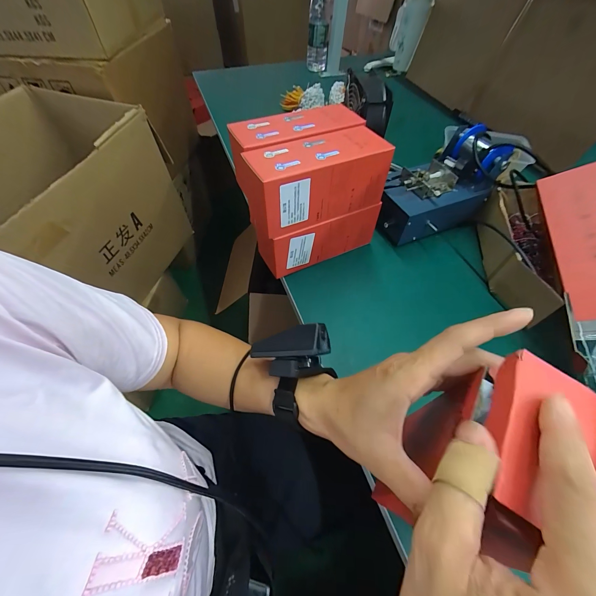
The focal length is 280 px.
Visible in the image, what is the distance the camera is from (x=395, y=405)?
0.182m

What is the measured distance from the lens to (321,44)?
91.5 centimetres

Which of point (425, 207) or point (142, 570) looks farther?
point (425, 207)

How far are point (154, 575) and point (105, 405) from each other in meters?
0.106

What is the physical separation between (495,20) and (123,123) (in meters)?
0.889

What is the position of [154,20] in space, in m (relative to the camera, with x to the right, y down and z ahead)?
(-0.445, -0.861, 0.865)

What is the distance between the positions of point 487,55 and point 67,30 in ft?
3.446

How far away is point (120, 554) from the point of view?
15.6 cm

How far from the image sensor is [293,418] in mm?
239

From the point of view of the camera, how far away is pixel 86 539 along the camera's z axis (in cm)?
14.8

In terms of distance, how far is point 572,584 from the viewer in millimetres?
89

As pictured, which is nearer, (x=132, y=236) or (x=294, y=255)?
(x=294, y=255)

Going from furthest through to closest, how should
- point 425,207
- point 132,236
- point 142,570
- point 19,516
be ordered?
1. point 132,236
2. point 425,207
3. point 142,570
4. point 19,516

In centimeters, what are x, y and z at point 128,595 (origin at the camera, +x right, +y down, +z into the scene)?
(-9.4, 16.6, 15.6)

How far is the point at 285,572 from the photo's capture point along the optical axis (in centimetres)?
76.3

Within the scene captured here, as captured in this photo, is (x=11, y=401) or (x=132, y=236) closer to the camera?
(x=11, y=401)

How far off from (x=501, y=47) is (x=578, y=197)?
62.8 cm

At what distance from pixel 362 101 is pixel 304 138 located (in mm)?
248

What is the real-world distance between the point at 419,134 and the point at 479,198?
415 mm

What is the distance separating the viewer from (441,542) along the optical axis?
0.111 meters

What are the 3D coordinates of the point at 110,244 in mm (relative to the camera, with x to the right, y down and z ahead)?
(-464, -131, 691)

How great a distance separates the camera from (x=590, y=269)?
32.9 centimetres

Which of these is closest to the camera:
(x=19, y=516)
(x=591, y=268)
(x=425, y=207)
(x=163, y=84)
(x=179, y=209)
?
(x=19, y=516)
